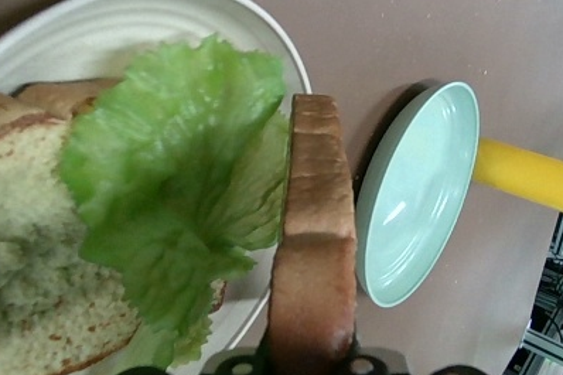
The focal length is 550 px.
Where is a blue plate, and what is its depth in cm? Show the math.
Pixel: (418, 179)
Endpoints: (372, 299), (455, 82)
Size in pixels = √((455 − 372)² + (299 − 82)²) = 232 px
Actual size ≈ 19.3 cm
Depth = focal length × actual size ÷ size in pixels = 550 × 19.3 ÷ 232 = 45.8 cm
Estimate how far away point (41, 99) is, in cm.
17.5
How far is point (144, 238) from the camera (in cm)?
19.9
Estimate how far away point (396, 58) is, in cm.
41.1
